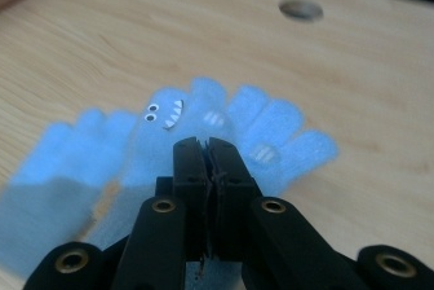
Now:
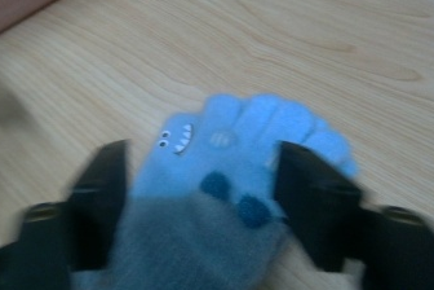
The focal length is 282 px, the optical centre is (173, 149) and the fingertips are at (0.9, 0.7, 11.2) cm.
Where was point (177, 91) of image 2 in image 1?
[45, 108]
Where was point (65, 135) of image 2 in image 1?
out of view
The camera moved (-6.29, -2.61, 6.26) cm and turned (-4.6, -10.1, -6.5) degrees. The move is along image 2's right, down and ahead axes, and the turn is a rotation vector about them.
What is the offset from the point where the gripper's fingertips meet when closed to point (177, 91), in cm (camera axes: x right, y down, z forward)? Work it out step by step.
In image 1: (45, 108)
Lens distortion: small
Without the rotation = (45, 108) rotated by (4.6, 10.1, 6.5) degrees = (106, 77)
Disparity in x = 106 − 177 = -71 px
Pixels from centre = 106 − 173 = -67 px
Depth = (focal length × move right − pixels from centre × move ahead) ÷ disparity = (282 × (-6.29) − (-67) × 6.26) ÷ (-71) = (-1773.78 − (-419.42)) ÷ (-71) = -1354.36 ÷ (-71) = 19.1 cm
Right of the camera = (x − centre x) × depth ÷ focal length = (177 − 173) × 19.1 ÷ 282 = 0.3 cm
Down from the camera = (y − centre y) × depth ÷ focal length = (91 − 149) × 19.1 ÷ 282 = -3.9 cm
Offset = (right, down, depth) − fingertips = (0.3, -3.9, 19.1) − (0.9, 0.7, 11.2) = (-0.6, -4.6, 7.9) cm
Would closing now pinch that exact spot? no
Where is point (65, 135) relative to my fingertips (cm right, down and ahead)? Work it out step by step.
In image 1: out of view, so can't triangulate
Estimated depth ≈ 17.5 cm
Right of the camera = (x − centre x) × depth ÷ focal length = (65 − 173) × 17.5 ÷ 282 = -6.7 cm
Down from the camera = (y − centre y) × depth ÷ focal length = (135 − 149) × 17.5 ÷ 282 = -0.9 cm
Offset = (right, down, depth) − fingertips = (-6.7, -0.9, 17.5) − (0.9, 0.7, 11.2) = (-7.6, -1.6, 6.3) cm
Would closing now pinch that exact spot? no
